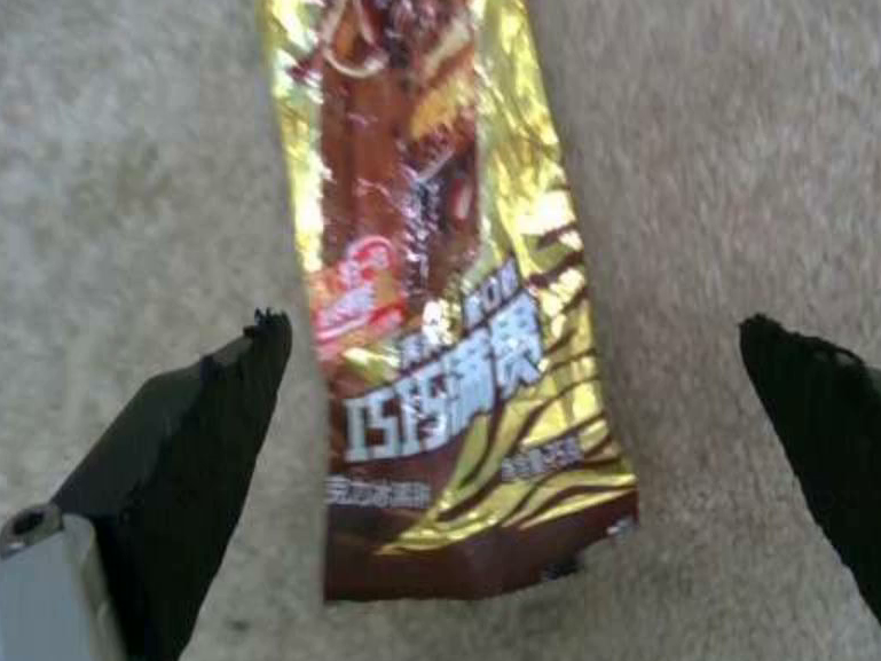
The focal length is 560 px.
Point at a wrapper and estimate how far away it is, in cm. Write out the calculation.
Position in the image: (441, 300)
Edge pixels: (302, 268), (581, 237)
Apparent size = √((581 − 302)² + (268 − 237)²) = 281 px
Actual size ≈ 7.4 cm
Distance = focal length × actual size ÷ apparent size = 560 × 7.4 ÷ 281 = 14.7 cm
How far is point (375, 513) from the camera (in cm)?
14.3
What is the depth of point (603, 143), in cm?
15.6
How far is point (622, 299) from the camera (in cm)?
15.3
